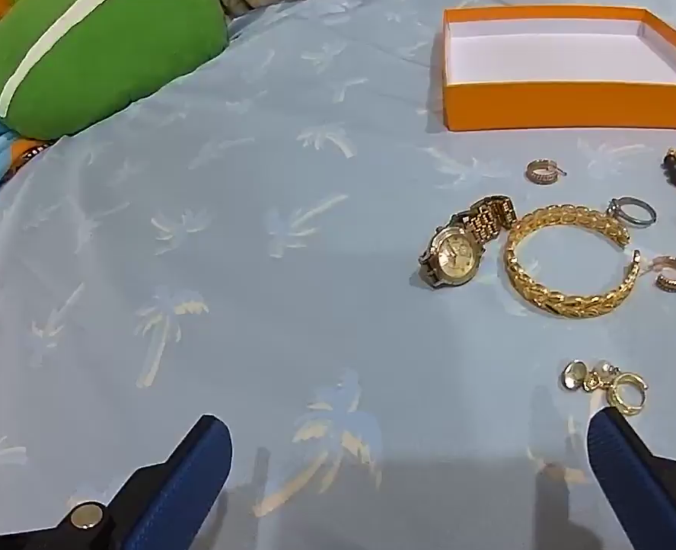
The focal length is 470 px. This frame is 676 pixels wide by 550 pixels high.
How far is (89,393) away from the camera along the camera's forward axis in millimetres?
186

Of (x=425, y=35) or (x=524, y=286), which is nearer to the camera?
(x=524, y=286)

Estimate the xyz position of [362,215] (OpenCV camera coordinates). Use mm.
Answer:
(12, -30, 230)

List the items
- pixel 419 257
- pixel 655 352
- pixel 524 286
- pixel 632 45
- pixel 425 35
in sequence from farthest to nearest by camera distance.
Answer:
pixel 425 35
pixel 632 45
pixel 419 257
pixel 524 286
pixel 655 352

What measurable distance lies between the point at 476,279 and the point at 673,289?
0.082 meters

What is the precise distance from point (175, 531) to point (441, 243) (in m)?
0.139

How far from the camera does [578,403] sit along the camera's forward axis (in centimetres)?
13.2

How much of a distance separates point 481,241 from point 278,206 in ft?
0.382

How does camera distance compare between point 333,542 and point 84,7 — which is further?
point 84,7

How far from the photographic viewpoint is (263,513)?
13.2 centimetres

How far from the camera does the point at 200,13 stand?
1.802 ft

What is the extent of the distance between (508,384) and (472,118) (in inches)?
7.04

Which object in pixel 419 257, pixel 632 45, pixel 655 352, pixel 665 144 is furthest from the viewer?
pixel 632 45

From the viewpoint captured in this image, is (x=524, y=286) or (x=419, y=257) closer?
(x=524, y=286)

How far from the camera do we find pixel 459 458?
0.131 m

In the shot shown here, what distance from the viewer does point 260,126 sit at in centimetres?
34.3

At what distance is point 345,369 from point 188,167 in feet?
0.735

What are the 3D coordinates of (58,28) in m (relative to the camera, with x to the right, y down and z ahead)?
(-0.371, -0.310, 0.463)

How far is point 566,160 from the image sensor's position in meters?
0.227

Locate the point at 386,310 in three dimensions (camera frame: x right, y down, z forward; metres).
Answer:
(0.019, 0.014, 0.181)

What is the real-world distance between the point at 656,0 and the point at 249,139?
449 millimetres

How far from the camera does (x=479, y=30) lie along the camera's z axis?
388mm

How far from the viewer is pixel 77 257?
10.76 inches
